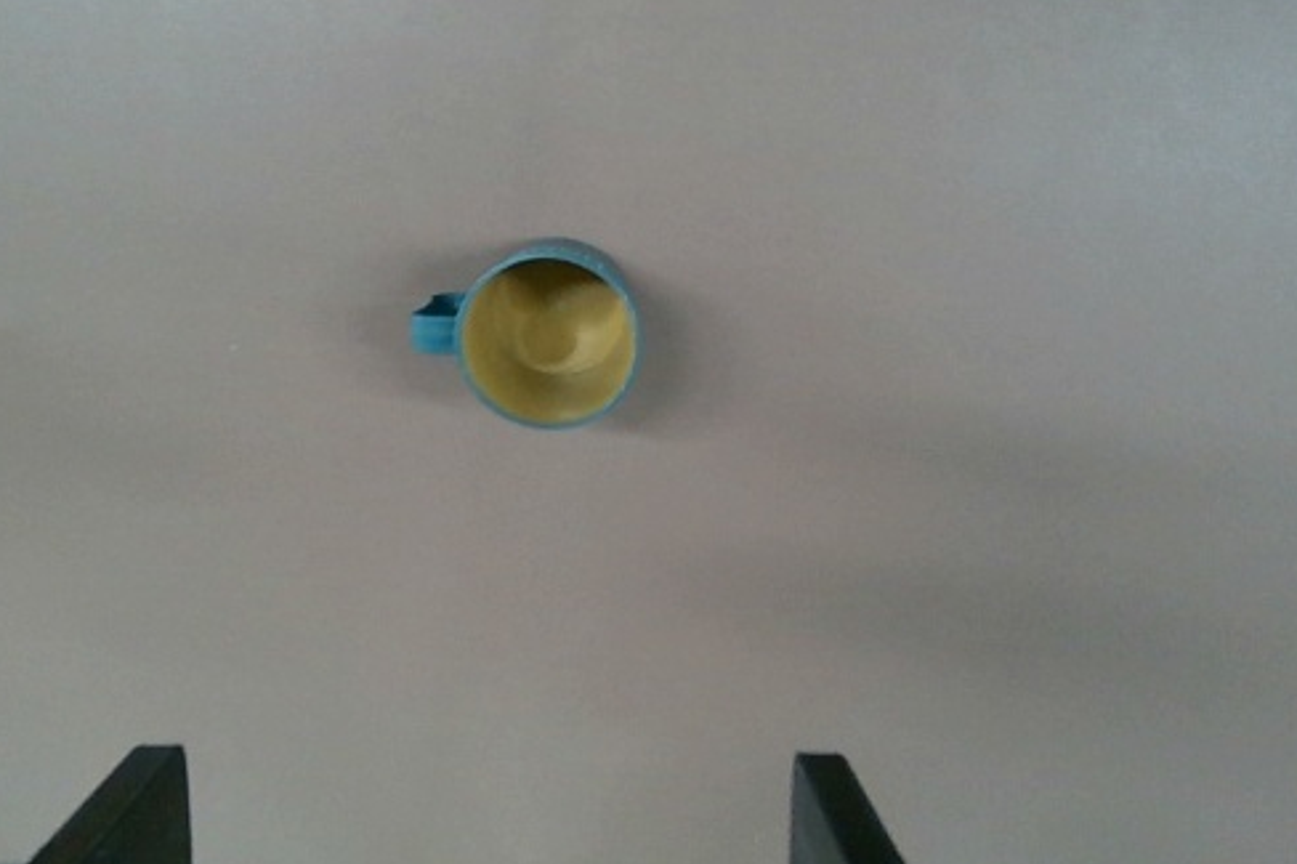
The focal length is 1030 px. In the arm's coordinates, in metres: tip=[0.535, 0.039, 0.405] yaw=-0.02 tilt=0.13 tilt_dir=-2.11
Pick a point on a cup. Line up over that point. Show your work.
Cup: pixel (540, 336)
Going straight down, the gripper lands at: (587, 343)
Error right in the picture ≈ -0.025 m
Error up in the picture ≈ 0.003 m
Picture right, in the arm's axes = (cos(yaw), sin(yaw)) = (cos(-0.02), sin(-0.02)) = (1.000, -0.020)
Picture up, in the arm's axes = (-sin(yaw), cos(yaw)) = (0.020, 1.000)
Move = error right × picture right + error up × picture up = -0.025 × (1.000, -0.020) + 0.003 × (0.020, 1.000) = (-0.025, 0.004) m
Target = tip + move = (0.535, 0.039) + (-0.025, 0.004) = (0.510, 0.043) m
Distance to move = √((-0.025)² + 0.004²) = 0.025 m
Lined up before the move (within 0.02 m)? 0.025 ≥ 0.02, so no
